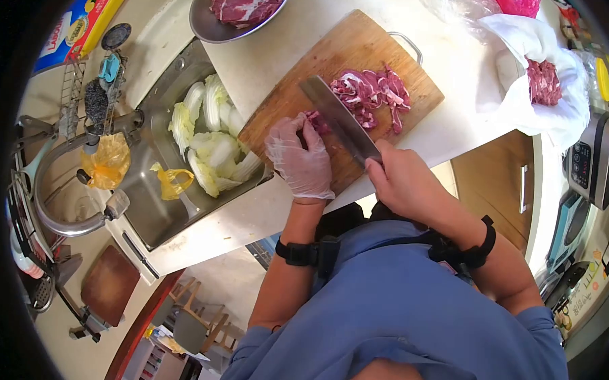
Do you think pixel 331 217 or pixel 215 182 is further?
pixel 331 217

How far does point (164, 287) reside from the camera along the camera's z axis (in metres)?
0.71

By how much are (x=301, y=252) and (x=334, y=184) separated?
14.0cm

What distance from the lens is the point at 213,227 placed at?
0.50 metres

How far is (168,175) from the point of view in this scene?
48.4 centimetres

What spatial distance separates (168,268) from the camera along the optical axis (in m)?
0.65

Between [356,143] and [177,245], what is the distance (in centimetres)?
60.8

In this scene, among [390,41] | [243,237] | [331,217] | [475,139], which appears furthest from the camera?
[331,217]

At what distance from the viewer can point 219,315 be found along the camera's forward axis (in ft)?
7.07

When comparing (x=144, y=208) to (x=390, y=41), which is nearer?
(x=390, y=41)

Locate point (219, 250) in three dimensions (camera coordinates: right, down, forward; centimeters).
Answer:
(-23.9, 16.3, 52.7)

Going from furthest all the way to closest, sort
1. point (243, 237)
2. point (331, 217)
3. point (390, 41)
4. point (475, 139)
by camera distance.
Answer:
point (331, 217) → point (243, 237) → point (475, 139) → point (390, 41)

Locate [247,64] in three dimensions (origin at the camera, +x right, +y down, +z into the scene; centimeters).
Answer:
(-11.1, -23.2, 32.7)

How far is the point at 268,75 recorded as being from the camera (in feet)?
1.08

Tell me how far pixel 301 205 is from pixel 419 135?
24.2 centimetres

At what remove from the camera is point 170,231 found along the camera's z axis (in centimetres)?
73.7

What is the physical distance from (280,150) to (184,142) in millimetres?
377

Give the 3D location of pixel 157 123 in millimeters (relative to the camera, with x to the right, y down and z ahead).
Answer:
(-423, -190, 464)

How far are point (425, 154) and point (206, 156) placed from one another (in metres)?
0.51

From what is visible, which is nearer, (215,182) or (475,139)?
(475,139)

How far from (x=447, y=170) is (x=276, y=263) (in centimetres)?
127.4

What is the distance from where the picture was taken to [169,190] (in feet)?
1.95

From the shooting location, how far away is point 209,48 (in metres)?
0.32
